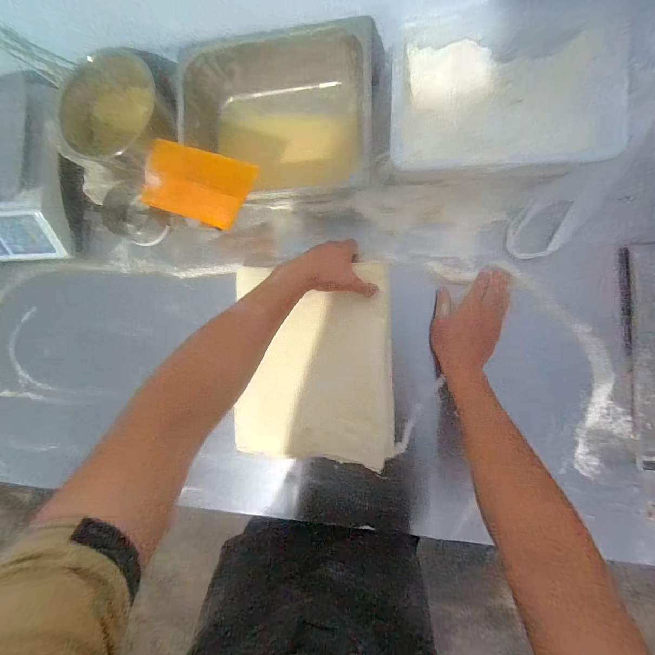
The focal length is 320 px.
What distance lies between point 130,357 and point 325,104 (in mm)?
669

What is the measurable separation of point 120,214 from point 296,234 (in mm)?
367

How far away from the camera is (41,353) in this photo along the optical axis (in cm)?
72.2

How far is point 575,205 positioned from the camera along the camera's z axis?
513 millimetres

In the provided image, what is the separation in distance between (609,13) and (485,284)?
406mm

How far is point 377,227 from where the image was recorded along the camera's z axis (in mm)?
587

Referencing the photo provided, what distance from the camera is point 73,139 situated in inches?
23.58

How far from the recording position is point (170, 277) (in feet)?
2.159

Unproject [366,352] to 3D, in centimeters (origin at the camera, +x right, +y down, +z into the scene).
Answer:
(6.4, 4.0, 52.8)

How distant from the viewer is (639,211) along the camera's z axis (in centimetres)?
50.4

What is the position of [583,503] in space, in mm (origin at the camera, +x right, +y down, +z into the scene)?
(405, 279, 509)

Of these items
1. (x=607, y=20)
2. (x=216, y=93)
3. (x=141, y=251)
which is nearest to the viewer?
(x=607, y=20)

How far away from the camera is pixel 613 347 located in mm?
512

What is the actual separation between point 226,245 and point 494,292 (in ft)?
1.605

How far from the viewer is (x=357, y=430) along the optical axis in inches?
20.72

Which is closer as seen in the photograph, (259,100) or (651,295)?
(651,295)

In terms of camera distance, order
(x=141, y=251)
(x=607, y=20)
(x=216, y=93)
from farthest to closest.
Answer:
(x=141, y=251)
(x=216, y=93)
(x=607, y=20)

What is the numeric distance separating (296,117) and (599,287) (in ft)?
2.010

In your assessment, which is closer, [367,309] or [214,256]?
[367,309]

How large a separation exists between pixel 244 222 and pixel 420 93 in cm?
38.3

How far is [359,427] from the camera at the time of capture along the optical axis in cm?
52.6

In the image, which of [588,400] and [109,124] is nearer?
[588,400]

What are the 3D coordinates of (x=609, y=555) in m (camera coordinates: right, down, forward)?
(0.435, 0.352, 0.496)
